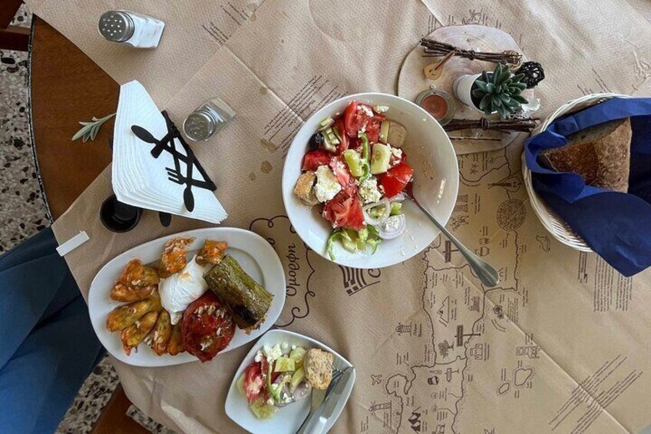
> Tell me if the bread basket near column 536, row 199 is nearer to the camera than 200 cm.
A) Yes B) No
A)
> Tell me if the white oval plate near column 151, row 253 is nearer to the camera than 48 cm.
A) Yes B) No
B)
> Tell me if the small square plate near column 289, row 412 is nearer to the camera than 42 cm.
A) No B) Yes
A)
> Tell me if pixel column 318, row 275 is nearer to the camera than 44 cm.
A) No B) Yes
A)
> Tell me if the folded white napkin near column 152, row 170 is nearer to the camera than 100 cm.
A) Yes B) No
A)
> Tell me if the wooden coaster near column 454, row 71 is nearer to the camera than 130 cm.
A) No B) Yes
B)
